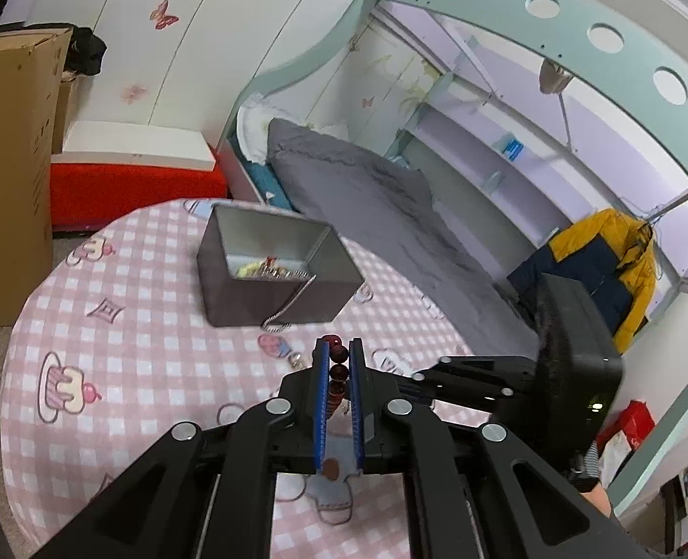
**How far is the surface at x=559, y=264 from me, looking through this camera?**
Maybe 1136 mm.

**Measure the straight-line distance from the surface at x=335, y=287 to the surface at x=232, y=148.**
Approximately 1196 mm.

**Is the surface at x=232, y=148 at less than 500 mm from the camera?**
no

**Is the surface at x=162, y=130 set back farther from the camera than the surface at x=512, y=171?**
no

**Please compute the straight-line distance between the surface at x=105, y=198 and the surface at x=512, y=171.**
Approximately 1932 mm.

**From where this photo was taken, how far away is the surface at x=97, y=304?**
190 mm.

**the surface at x=105, y=198 vs the surface at x=335, y=287, which is further away**
That's the surface at x=105, y=198.

